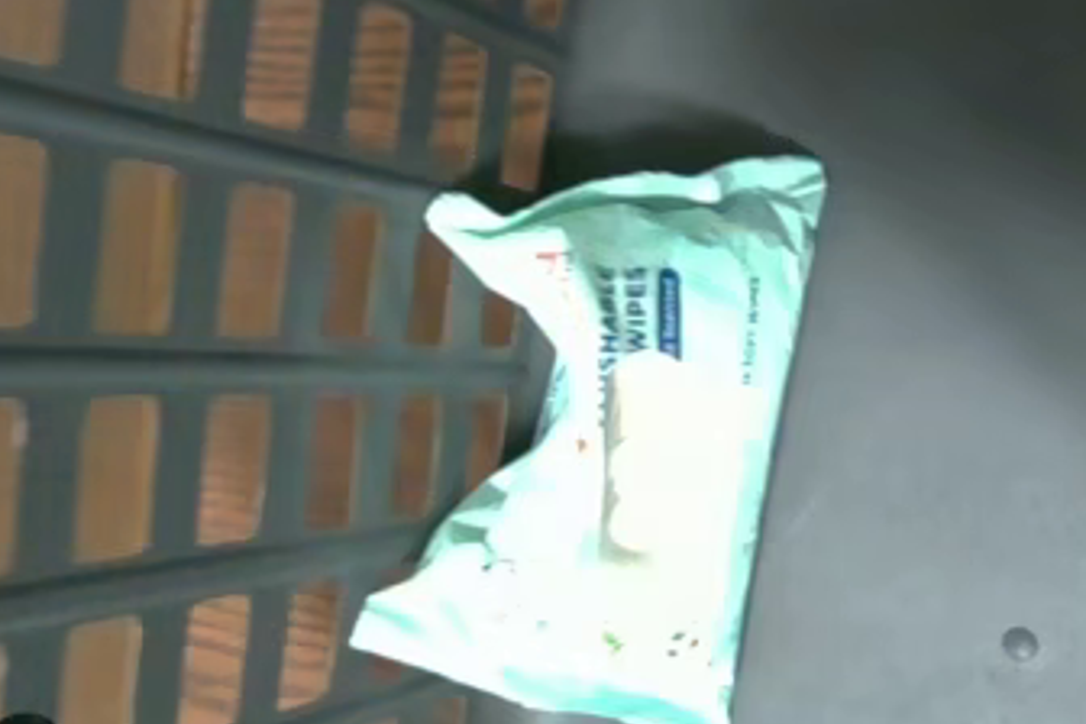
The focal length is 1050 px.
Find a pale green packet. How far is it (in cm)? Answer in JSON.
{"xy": [567, 606], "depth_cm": 21.2}
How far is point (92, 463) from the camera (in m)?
0.159
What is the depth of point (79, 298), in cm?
15.2
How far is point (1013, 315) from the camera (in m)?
0.207
